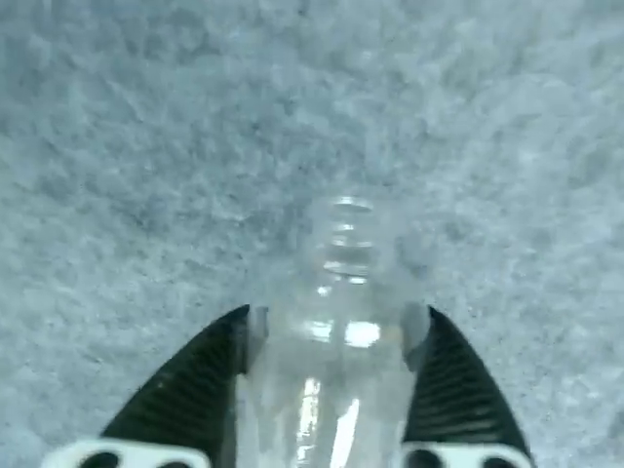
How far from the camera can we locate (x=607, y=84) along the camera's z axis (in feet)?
0.298

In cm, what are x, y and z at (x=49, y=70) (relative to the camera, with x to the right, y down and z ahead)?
(-6.1, -3.7, 9.9)

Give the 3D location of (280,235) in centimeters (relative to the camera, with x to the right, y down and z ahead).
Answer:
(-1.1, 0.0, 11.3)

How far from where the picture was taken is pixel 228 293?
12.4 cm

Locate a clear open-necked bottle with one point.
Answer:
(342, 331)

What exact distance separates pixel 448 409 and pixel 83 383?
122 mm

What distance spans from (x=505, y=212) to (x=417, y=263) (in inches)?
0.97

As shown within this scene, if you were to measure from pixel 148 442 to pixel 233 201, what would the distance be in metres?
0.057

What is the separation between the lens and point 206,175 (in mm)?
107

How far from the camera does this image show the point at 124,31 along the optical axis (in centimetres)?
9.4

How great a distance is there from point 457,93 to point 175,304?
0.308ft

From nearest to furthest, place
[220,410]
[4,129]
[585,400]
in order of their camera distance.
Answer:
[220,410]
[4,129]
[585,400]

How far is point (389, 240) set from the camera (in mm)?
110

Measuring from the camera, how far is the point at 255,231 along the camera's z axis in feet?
0.372

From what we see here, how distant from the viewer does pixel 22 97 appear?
0.102m

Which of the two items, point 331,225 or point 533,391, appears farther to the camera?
point 533,391

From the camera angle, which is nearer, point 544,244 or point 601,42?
point 601,42

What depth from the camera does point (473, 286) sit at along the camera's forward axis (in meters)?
0.117
